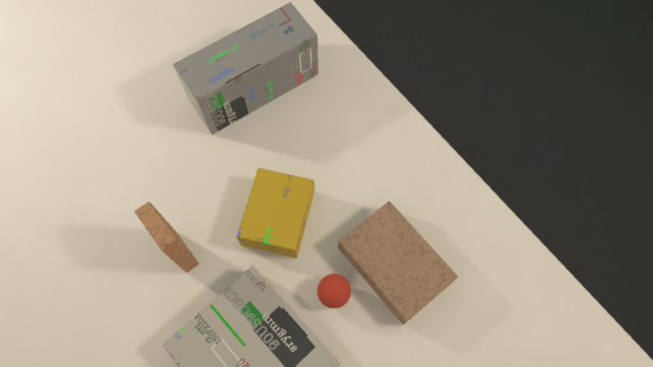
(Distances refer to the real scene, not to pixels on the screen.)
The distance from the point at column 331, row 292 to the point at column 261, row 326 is 58mm.
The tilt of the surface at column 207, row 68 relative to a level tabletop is 0 deg.
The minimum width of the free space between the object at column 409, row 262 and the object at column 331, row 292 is 14mm.
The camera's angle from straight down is 22 deg.
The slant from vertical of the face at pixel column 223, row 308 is 90 deg.
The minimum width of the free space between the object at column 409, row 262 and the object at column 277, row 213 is 31mm.
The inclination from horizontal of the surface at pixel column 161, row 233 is 0 deg.
